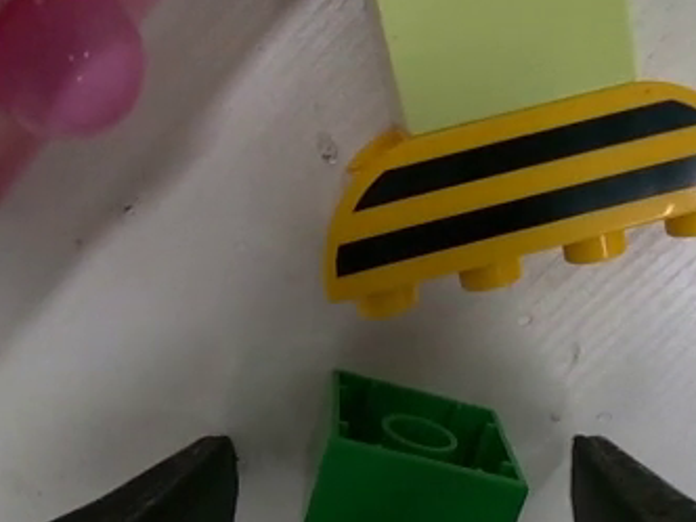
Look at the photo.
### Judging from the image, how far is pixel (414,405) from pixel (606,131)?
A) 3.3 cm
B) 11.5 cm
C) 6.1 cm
C

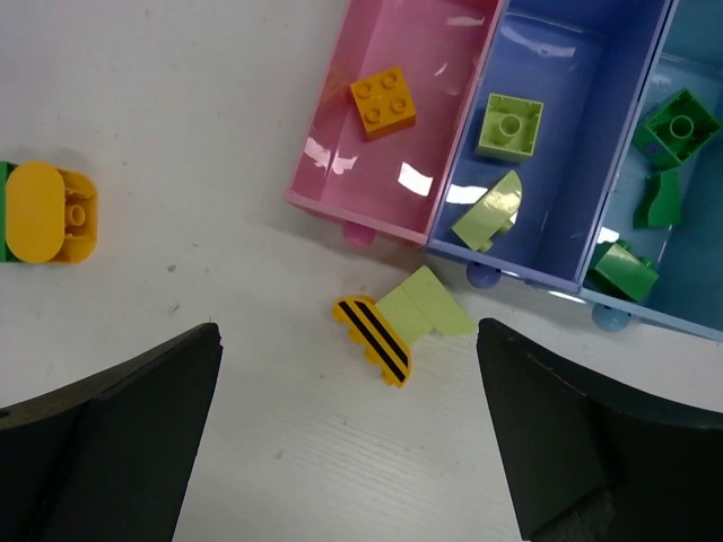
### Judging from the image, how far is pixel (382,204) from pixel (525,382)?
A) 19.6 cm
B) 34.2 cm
A

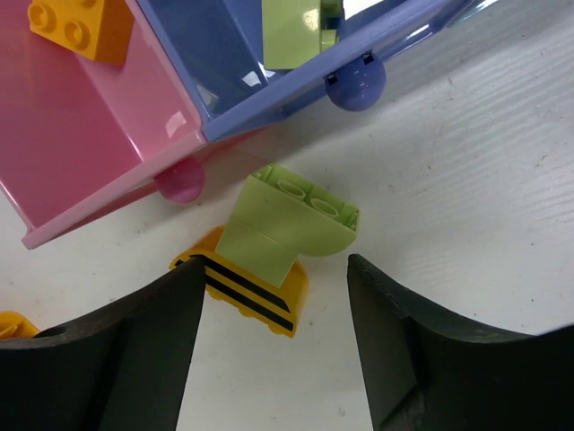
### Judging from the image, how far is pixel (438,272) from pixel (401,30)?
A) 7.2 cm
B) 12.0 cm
B

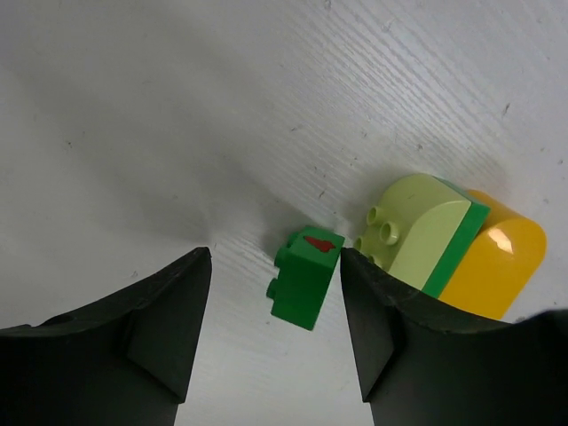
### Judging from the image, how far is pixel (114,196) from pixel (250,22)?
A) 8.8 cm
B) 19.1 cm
A

